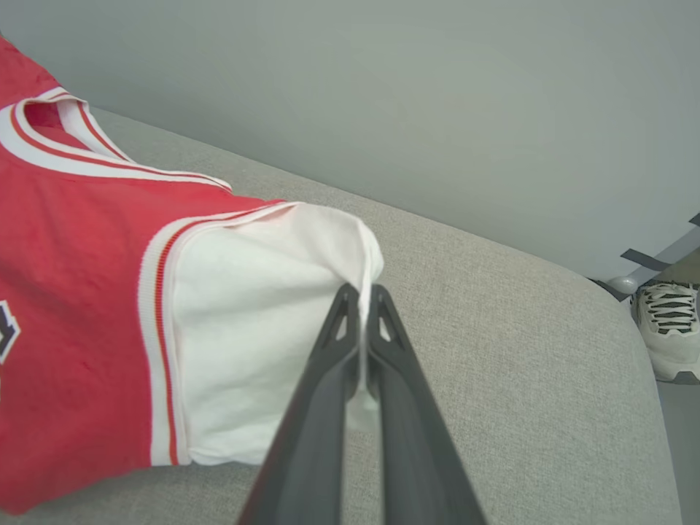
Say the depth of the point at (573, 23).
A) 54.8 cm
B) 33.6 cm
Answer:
B
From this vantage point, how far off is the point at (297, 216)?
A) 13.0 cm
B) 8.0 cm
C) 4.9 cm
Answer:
A
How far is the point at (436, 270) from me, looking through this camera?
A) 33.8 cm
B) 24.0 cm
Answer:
A
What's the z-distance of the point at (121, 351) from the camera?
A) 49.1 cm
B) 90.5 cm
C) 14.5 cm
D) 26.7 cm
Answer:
C
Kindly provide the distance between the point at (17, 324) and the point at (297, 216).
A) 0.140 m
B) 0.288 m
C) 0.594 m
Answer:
A
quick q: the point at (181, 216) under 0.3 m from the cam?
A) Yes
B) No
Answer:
A
